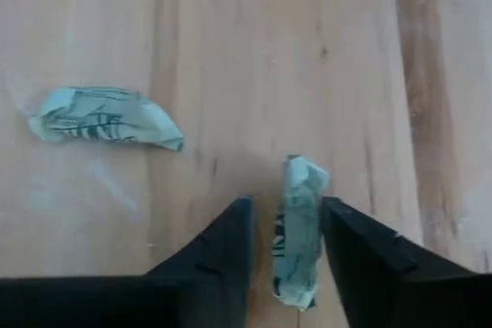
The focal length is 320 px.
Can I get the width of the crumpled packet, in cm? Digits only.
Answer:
1.3
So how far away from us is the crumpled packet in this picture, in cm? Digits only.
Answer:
8.6
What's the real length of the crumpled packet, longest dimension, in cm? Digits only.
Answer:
4.0
